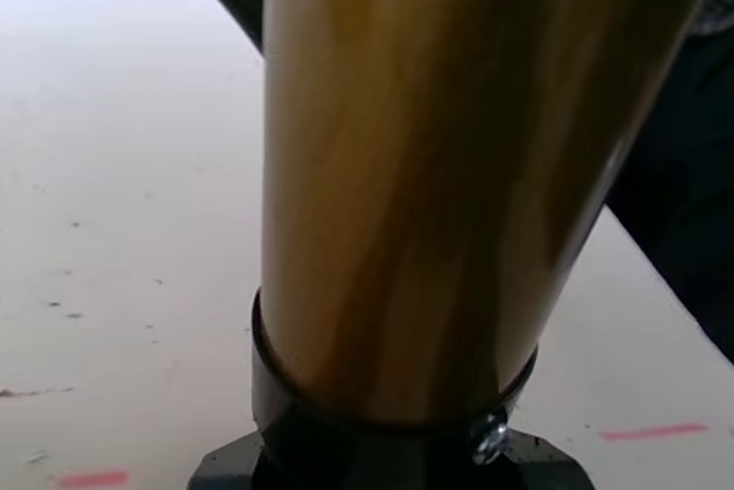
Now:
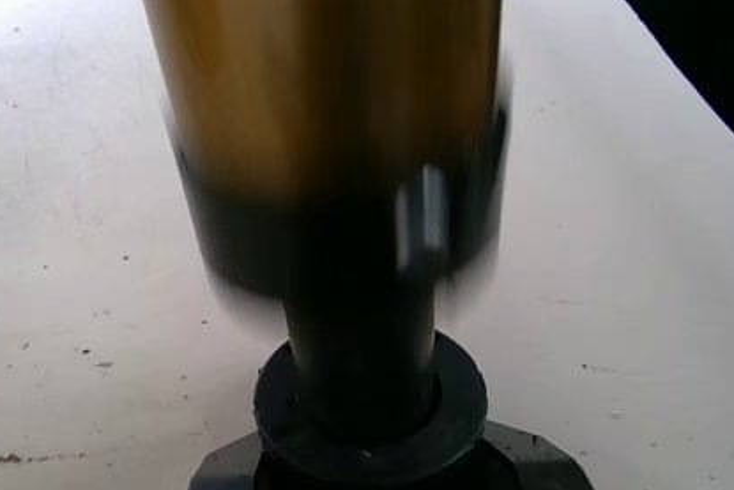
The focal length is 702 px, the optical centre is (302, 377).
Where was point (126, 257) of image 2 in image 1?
[76, 224]
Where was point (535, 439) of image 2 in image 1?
on the gripper
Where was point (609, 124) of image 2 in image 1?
hidden
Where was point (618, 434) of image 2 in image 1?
hidden
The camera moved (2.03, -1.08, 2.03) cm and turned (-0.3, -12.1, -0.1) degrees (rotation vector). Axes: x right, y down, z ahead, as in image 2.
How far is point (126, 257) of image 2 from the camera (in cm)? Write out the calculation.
Match in image 1: (76, 224)
Lens distortion: small
Without the rotation = (76, 224) rotated by (0.3, 12.1, 0.1) degrees = (231, 227)
Parallax in x = 231 - 126 = 105 px
Pixels from centre = 231 - 302 = -71 px
Depth = (focal length * move right - pixels from centre * move ahead) / parallax = (702 * 2.03 - (-71) * 2.03) / 105 = (1425.06 - (-144.13)) / 105 = 1569.19 / 105 = 14.9 cm
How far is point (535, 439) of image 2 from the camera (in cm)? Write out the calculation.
Match in image 1: it moves with the camera, so can't triangulate
Depth by eye: about 8.4 cm
